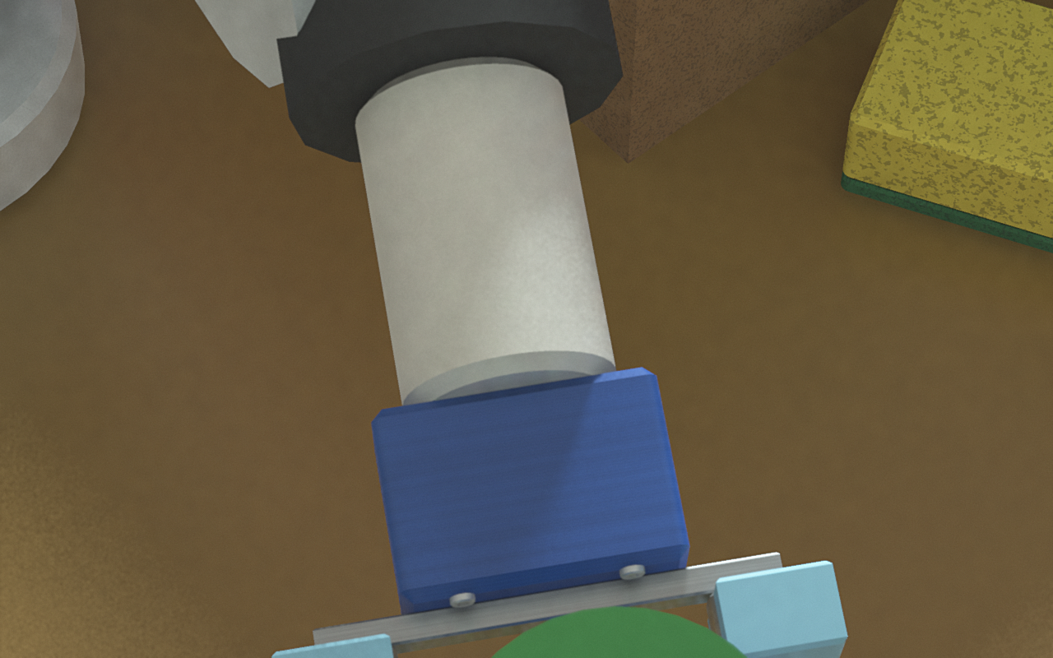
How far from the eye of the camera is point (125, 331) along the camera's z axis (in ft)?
3.224

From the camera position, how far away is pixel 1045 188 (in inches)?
38.58

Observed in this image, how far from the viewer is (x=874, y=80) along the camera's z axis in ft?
3.266

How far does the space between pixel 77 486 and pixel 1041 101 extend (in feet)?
0.996

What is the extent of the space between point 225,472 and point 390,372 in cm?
5.8

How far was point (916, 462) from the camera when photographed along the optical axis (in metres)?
0.959

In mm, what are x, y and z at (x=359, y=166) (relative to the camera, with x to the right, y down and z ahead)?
(-51, -49, 1019)

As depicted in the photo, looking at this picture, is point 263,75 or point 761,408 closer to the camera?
point 263,75

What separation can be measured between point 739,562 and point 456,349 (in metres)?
0.071

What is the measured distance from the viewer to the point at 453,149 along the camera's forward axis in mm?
680

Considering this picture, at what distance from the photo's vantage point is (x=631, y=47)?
978 millimetres

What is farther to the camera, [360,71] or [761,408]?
[761,408]

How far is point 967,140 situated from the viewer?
0.983 metres

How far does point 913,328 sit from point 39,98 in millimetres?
266

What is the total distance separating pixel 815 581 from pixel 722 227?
0.359m

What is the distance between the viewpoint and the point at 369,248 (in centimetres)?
100.1

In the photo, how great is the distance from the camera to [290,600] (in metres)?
0.930

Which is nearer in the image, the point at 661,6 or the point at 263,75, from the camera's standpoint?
the point at 263,75

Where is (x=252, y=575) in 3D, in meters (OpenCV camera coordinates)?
(-0.076, 0.069, 0.935)

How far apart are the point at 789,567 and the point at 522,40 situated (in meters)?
0.121

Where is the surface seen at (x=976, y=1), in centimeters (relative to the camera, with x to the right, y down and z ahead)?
(13.6, -9.9, 101.4)
